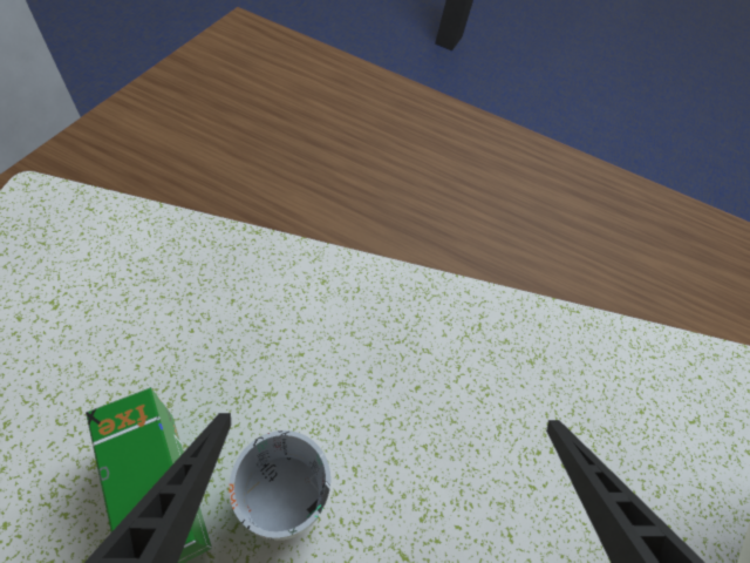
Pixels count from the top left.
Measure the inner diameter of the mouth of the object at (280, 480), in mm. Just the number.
31

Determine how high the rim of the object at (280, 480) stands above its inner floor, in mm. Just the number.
30

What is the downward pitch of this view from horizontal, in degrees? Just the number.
57

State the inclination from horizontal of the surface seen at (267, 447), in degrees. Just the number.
88

